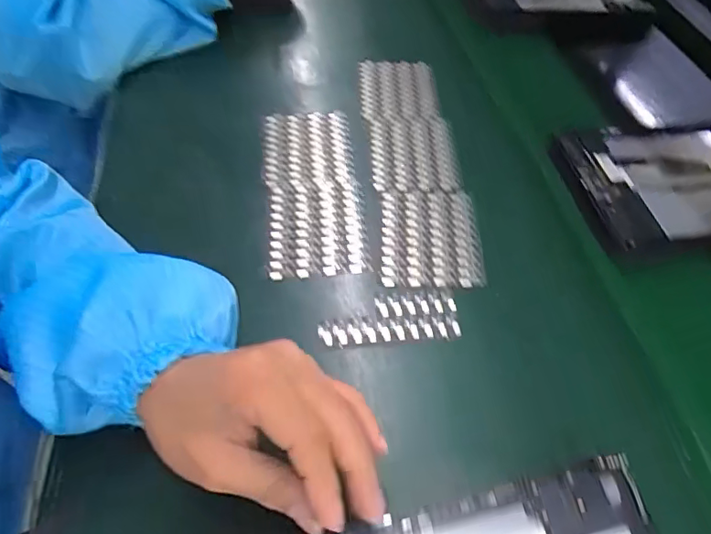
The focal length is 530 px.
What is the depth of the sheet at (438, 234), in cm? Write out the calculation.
Endpoints: (380, 240), (480, 240)
Actual size ~ 8.4 cm
Size in pixels = 480 - 380 = 100 px
Distance from the camera = focal length * actual size / size in pixels = 530 * 8.4 / 100 = 44.5 cm
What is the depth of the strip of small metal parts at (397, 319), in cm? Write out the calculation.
Endpoints: (317, 326), (457, 315)
Actual size ~ 10.3 cm
Size in pixels = sqrt((457 - 317)**2 + (326 - 315)**2) = 140 px
Distance from the camera = focal length * actual size / size in pixels = 530 * 10.3 / 140 = 39.0 cm
